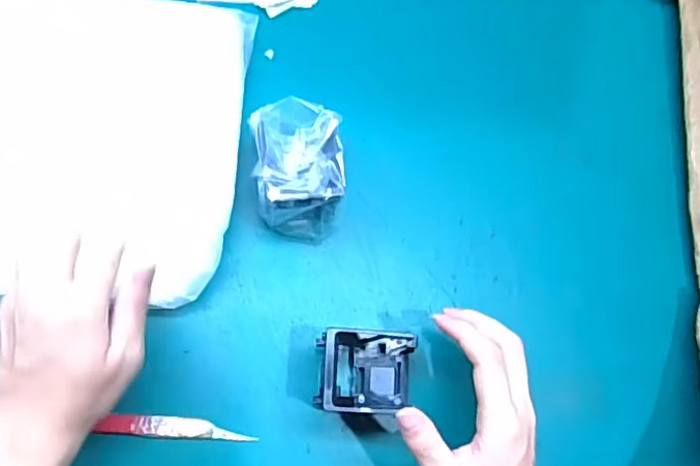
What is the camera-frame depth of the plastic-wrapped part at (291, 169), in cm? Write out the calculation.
Opposite edges: (294, 96), (305, 242)
Physical size across the line of sight ≈ 11.0 cm
Apparent size = √((305 - 294)² + (242 - 96)²) = 146 px
Focal length ≈ 590 px
Depth = focal length · physical size / apparent size = 590 · 11.0 / 146 = 44.5 cm
